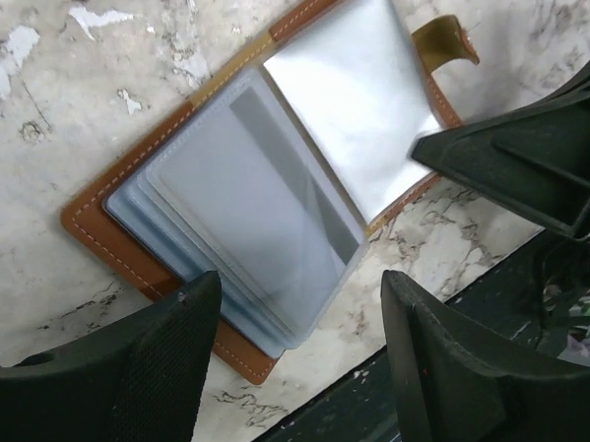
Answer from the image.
Work out which of point (115,153) and point (541,312) is closer to the camera. Answer: point (115,153)
Which is at a greater distance from the camera, point (136,210) or point (374,405)? Answer: point (374,405)
Is point (331,385) farther from the camera than point (343,56)? (Y/N) Answer: Y.
I'm wondering how far point (136,210) is from point (115,153). Give it in millimetres. Number only. Answer: 20
distance from camera to point (295,410), in millimetres? Number only. Answer: 203
